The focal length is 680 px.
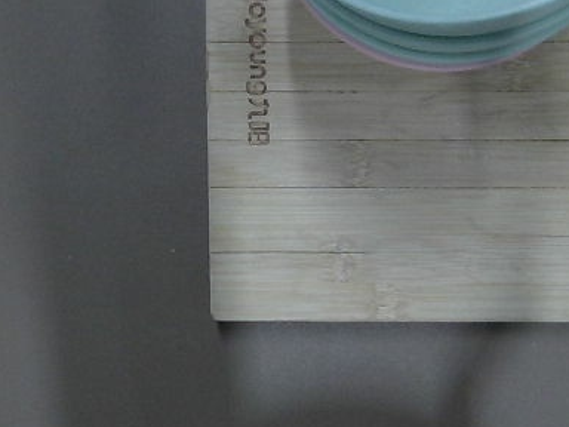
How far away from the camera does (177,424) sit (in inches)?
13.86

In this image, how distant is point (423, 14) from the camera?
244 millimetres

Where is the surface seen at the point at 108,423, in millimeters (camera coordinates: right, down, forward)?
(-89, 106, 355)

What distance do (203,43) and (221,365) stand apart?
16.0 cm

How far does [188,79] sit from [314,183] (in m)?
0.081

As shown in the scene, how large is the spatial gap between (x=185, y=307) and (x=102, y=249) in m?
0.050

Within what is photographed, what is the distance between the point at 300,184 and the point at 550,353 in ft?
0.491

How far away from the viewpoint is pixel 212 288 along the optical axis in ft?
1.091

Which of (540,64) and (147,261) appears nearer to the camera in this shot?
(540,64)

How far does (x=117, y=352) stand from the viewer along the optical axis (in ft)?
1.155

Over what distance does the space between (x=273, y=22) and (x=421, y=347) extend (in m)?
0.172

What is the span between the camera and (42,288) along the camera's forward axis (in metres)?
0.353

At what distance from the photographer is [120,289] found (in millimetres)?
350

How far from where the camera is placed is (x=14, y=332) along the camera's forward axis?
0.356 m

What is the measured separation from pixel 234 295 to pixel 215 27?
127 mm

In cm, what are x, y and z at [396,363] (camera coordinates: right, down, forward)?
(5.6, 7.5, 33.9)

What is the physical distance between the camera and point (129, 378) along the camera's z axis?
1.157ft

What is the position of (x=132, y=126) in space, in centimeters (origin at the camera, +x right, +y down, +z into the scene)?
(-7.5, -4.3, 34.4)

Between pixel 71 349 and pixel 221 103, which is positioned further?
pixel 71 349

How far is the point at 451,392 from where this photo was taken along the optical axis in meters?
0.338

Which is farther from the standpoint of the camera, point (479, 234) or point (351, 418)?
point (351, 418)
